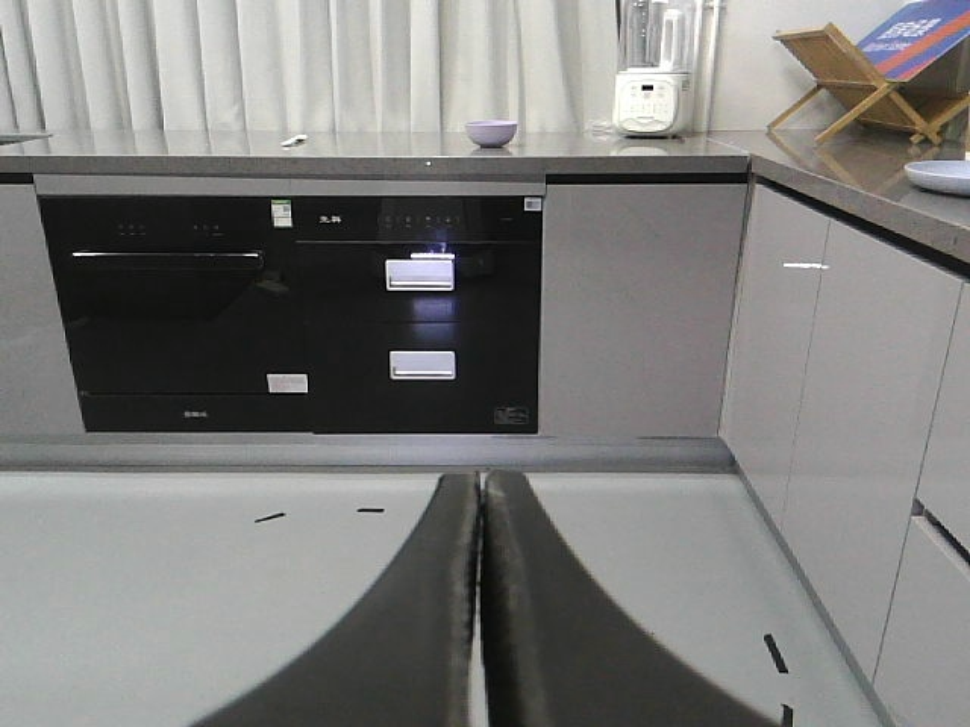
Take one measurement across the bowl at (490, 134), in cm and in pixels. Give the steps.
Real span ≈ 11.7 cm
Endpoints: (467, 134), (516, 134)
Span in the image = 516 - 467 = 49 px
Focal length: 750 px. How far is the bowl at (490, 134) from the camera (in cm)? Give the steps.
Distance = focal length × real span / span in the image = 750 × 11.7 / 49 = 179.1 cm
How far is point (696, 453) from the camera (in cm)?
195.4
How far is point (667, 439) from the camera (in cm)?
194.6
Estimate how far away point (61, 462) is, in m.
2.00
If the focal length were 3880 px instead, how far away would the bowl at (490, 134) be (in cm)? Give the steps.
Distance = focal length × real span / span in the image = 3880 × 11.7 / 49 = 926.4 cm
